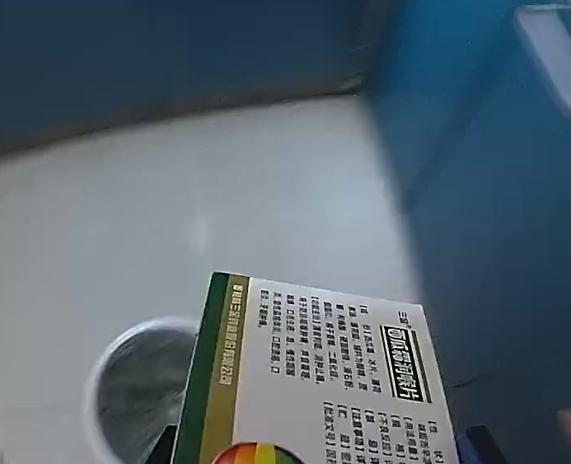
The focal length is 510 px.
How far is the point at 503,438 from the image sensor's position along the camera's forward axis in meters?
0.611

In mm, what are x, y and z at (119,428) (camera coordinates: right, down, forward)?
(-258, 290, 695)

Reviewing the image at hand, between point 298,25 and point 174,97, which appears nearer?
point 298,25

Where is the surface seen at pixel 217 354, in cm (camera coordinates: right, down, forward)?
(-1.6, 2.9, 11.7)

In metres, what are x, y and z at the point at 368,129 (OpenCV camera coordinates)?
(0.186, -0.235, 1.126)

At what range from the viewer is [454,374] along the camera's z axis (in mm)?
782

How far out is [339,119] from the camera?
1137 mm

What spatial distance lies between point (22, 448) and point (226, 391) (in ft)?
3.231

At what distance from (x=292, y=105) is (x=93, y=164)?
47.0 centimetres

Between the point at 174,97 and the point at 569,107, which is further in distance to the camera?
the point at 174,97

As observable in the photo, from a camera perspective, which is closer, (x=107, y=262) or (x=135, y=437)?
(x=135, y=437)

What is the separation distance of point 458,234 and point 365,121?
48.9 cm

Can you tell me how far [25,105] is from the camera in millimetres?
917

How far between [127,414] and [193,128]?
64.8 cm

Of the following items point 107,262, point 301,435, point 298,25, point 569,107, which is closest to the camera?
point 301,435

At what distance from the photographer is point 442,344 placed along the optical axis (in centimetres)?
82.3

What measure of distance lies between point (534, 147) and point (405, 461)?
46.1 centimetres

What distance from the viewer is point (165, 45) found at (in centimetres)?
87.3

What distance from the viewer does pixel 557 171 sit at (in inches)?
17.24

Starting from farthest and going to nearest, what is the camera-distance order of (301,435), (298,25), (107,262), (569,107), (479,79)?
1. (107,262)
2. (298,25)
3. (479,79)
4. (569,107)
5. (301,435)

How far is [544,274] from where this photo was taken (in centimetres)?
48.7

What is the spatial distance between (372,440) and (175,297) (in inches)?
35.98

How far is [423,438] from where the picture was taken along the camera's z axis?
100 millimetres
